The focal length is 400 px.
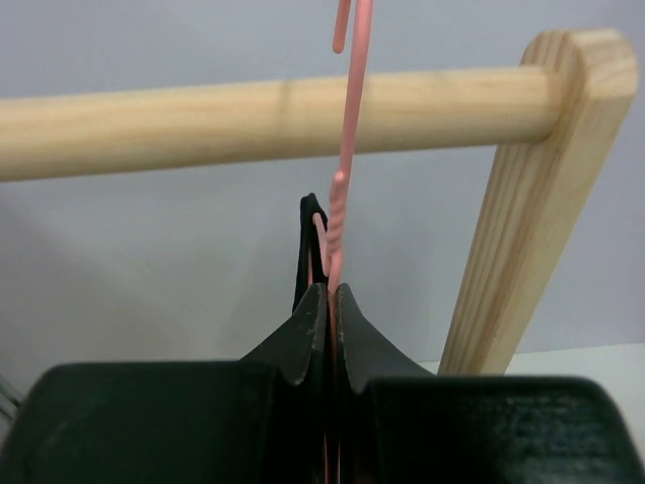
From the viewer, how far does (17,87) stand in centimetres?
36.3

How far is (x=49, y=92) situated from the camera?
1.203ft

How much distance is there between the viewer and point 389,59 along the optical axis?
368mm

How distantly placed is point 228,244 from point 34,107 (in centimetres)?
37.1

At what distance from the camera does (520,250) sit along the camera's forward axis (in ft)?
0.55

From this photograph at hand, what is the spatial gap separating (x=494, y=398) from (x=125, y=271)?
1.816 ft

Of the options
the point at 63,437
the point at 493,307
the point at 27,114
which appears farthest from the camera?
the point at 493,307

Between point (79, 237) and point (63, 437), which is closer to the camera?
point (63, 437)

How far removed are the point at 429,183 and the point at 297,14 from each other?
0.746 feet

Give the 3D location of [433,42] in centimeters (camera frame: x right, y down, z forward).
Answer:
(10.2, -18.4, 36.1)

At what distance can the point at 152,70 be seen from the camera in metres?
0.36

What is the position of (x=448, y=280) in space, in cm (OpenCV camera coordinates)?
(18.1, 5.5, 56.4)

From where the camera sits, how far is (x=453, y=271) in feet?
1.81

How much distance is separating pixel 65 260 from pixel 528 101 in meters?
0.54

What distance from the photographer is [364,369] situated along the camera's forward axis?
0.07 metres

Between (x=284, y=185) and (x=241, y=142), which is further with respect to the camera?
(x=284, y=185)

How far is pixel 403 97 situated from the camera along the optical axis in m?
0.13

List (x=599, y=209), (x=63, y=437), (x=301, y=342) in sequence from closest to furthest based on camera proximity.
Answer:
(x=63, y=437)
(x=301, y=342)
(x=599, y=209)

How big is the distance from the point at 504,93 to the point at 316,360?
0.11 m

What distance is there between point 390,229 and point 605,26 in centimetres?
29.0

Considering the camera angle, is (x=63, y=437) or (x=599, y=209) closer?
(x=63, y=437)

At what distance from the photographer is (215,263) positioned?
516 mm

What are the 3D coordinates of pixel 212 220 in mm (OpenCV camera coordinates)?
(-131, -25, 474)
